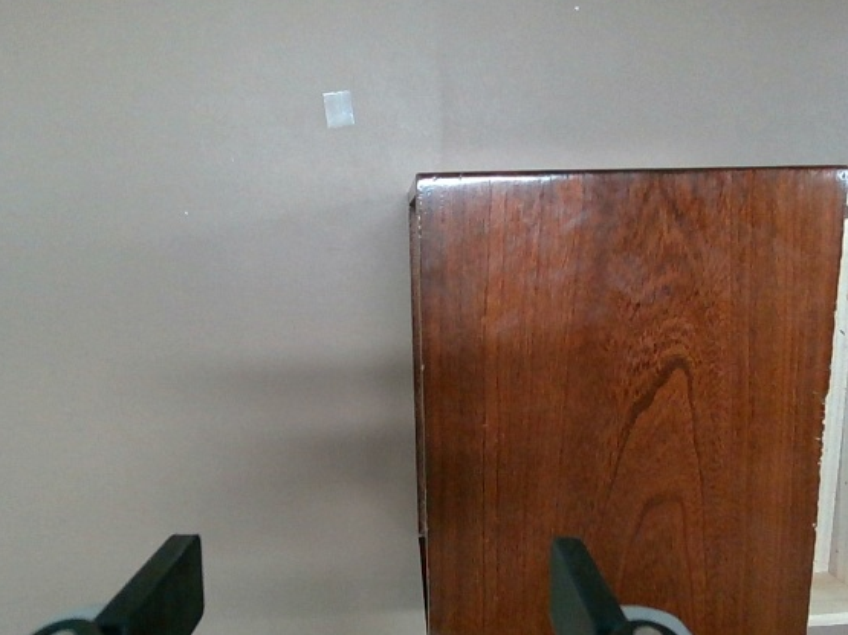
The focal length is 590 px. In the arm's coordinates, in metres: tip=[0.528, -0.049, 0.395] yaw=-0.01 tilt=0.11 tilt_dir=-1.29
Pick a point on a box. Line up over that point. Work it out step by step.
Box: pixel (625, 414)
Spot straight below the gripper: (389, 314)
Error right in the image ~ 0.145 m
Error up in the image ~ -0.032 m
Image right, in the arm's axes = (cos(yaw), sin(yaw)) = (cos(-0.01), sin(-0.01)) = (1.000, -0.010)
Image up, in the arm's axes = (-sin(yaw), cos(yaw)) = (0.010, 1.000)
Move = error right * image right + error up * image up = 0.145 * (1.000, -0.010) + (-0.032) * (0.010, 1.000) = (0.145, -0.033) m
New position = tip + move = (0.528, -0.049) + (0.145, -0.033) = (0.673, -0.082) m
Distance to move = sqrt(0.145**2 + (-0.033)**2) = 0.149 m
Lined up before moving (within 0.02 m)? 0.149 >= 0.02, so no
